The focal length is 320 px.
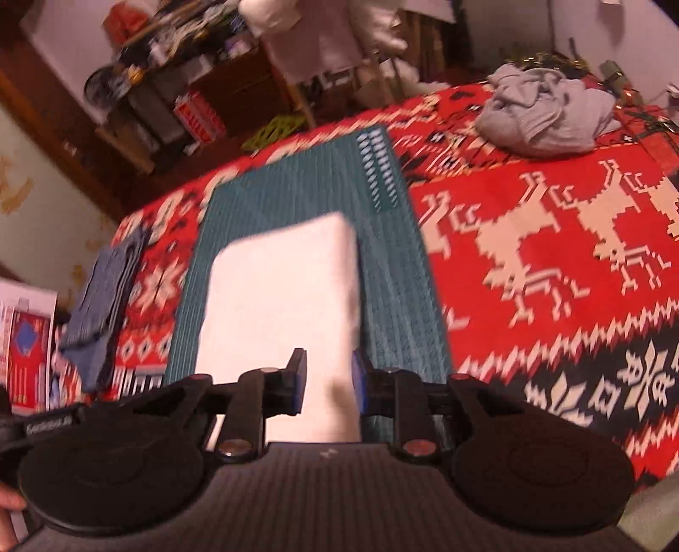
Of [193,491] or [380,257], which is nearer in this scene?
[193,491]

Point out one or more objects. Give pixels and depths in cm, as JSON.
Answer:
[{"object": "blue jeans", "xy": [106, 297], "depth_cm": 43.8}, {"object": "mat", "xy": [399, 289], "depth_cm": 27.6}, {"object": "red patterned cloth", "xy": [531, 255], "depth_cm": 24.0}, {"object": "crumpled grey garment", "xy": [548, 115], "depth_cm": 24.5}]

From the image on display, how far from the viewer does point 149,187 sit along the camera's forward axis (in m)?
2.090

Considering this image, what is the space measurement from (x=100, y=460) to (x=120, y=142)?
9.306 ft

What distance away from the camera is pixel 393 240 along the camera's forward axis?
0.307 m

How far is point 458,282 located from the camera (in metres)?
0.257

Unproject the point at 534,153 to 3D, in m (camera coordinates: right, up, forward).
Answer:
(0.232, 0.144, 0.282)

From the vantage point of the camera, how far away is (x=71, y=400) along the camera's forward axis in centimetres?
38.4

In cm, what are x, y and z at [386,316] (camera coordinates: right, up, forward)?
(4.8, -3.1, 26.6)

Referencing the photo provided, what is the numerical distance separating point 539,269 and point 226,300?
283mm

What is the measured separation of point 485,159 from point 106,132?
280.6 centimetres

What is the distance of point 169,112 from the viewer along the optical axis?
198.9 cm

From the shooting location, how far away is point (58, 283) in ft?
4.216

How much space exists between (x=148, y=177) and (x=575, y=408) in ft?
9.421

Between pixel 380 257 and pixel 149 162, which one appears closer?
pixel 380 257

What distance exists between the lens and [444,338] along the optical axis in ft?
0.777

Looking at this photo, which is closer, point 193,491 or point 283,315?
point 193,491

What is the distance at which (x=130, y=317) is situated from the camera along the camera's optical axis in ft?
1.386
